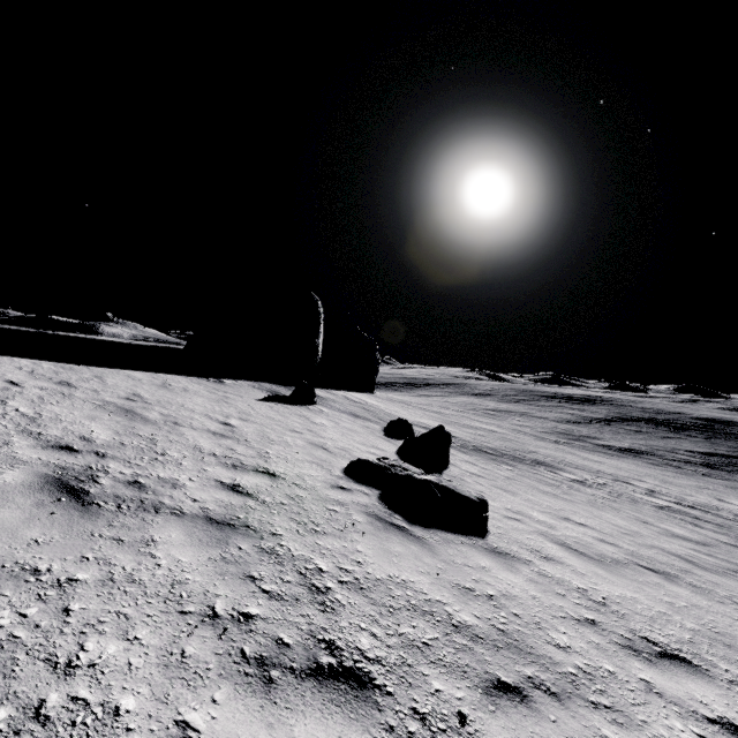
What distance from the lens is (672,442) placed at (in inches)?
1405

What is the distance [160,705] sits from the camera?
6.84 feet

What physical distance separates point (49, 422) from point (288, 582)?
202 inches

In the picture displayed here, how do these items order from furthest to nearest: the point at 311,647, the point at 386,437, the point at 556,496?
the point at 386,437
the point at 556,496
the point at 311,647

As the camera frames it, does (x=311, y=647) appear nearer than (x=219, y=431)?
Yes

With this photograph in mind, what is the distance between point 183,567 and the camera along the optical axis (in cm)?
331

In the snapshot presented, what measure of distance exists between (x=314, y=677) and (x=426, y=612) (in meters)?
1.49

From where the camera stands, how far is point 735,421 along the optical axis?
48.2m

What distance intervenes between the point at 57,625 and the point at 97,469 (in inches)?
110

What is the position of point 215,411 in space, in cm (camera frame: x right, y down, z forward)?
(-427, 117, 1023)

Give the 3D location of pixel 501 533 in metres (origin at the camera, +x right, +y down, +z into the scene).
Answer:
(2.49, 3.10, 6.96)

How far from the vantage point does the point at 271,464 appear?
7.00 metres

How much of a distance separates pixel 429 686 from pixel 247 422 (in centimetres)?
814

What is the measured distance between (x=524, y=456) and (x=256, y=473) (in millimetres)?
18853

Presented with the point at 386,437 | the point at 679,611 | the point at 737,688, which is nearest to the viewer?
the point at 737,688

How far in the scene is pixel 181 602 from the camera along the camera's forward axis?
114 inches

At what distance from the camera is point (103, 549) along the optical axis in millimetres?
3250

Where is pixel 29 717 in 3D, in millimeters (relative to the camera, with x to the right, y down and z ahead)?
(-1700, 1746, 1847)

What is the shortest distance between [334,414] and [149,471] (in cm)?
1160

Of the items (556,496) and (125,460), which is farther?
(556,496)

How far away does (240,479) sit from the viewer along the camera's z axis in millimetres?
5820

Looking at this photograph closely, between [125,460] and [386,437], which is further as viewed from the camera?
[386,437]

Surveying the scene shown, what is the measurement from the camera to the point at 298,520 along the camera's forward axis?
492 cm
